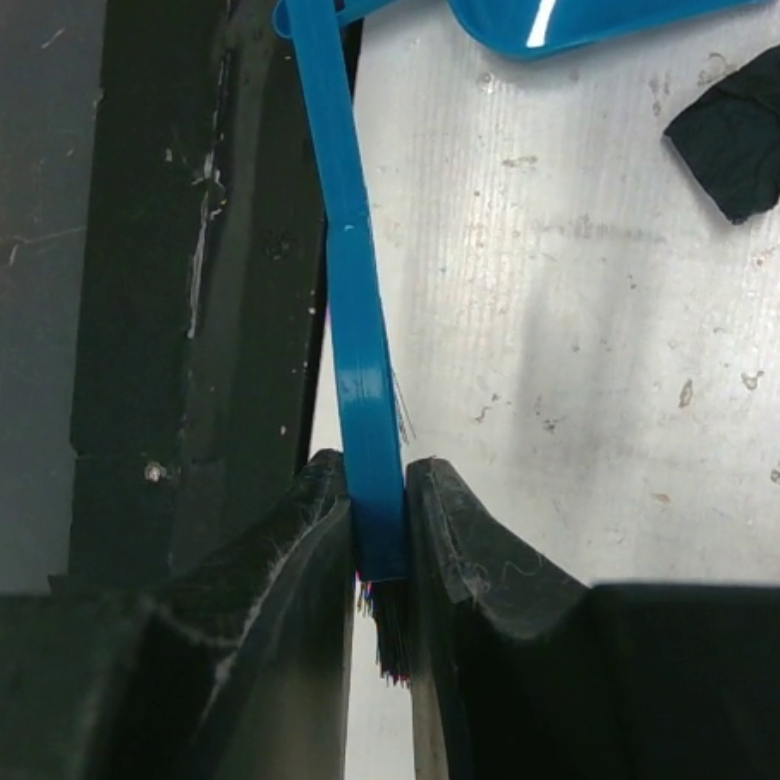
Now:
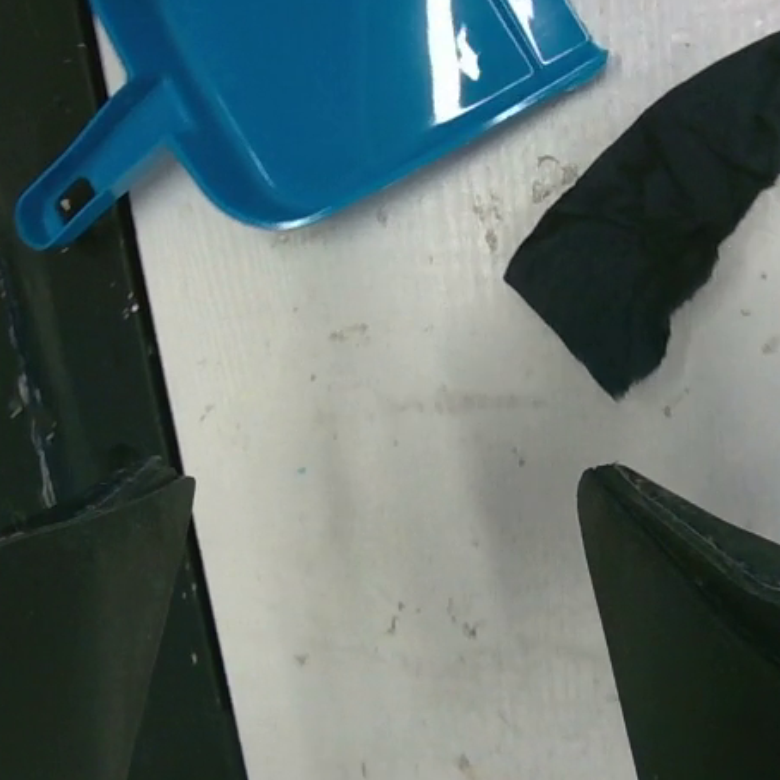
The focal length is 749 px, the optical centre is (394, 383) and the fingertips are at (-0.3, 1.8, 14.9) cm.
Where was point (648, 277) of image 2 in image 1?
[778, 144]
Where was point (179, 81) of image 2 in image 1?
out of view
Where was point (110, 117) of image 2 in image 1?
out of view
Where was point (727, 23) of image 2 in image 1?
out of view
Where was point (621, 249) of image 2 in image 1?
[761, 123]
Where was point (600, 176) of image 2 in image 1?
[760, 68]
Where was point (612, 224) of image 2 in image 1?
[758, 105]
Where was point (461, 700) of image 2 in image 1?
[524, 487]
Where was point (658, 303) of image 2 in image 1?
out of view
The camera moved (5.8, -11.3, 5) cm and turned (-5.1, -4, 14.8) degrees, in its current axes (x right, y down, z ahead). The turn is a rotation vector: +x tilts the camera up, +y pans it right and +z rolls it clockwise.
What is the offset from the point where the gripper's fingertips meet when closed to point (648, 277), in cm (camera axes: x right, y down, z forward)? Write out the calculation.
Match in image 1: (778, 144)
Lens distortion: small
With the camera's turn undone = (778, 144) rotated by (5.1, 4, -14.8) degrees = (773, -48)
Disparity in y = -48 − 277 = -325 px
Pixels from centre = -48 − 383 = -431 px
Depth = (focal length × move down − pixels from centre × move ahead) ÷ disparity = (749 × (-11.3) − (-431) × 5) ÷ (-325) = (-8463.7 − (-2155)) ÷ (-325) = -6308.7 ÷ (-325) = 19.4 cm
Right of the camera = (x − centre x) × depth ÷ focal length = (648 − 394) × 19.4 ÷ 749 = 6.6 cm
Down from the camera = (y − centre y) × depth ÷ focal length = (277 − 383) × 19.4 ÷ 749 = -2.7 cm
Offset = (right, down, depth) − fingertips = (6.6, -2.7, 19.4) − (-0.3, 1.8, 14.9) = (6.9, -4.5, 4.5) cm
Between the fingers? no
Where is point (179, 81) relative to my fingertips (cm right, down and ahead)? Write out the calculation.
Match in image 1: out of view, so can't triangulate
Depth ≈ 23.2 cm
Right of the camera = (x − centre x) × depth ÷ focal length = (179 − 394) × 23.2 ÷ 749 = -6.7 cm
Down from the camera = (y − centre y) × depth ÷ focal length = (81 − 383) × 23.2 ÷ 749 = -9.4 cm
Offset = (right, down, depth) − fingertips = (-6.7, -9.4, 23.2) − (-0.3, 1.8, 14.9) = (-6.4, -11.2, 8.3) cm
Between the fingers? no
